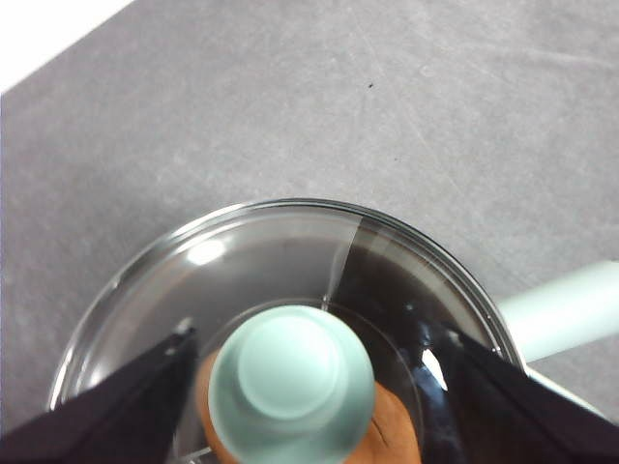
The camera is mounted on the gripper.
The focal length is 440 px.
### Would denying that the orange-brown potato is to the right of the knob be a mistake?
yes

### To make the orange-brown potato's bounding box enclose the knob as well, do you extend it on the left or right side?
left

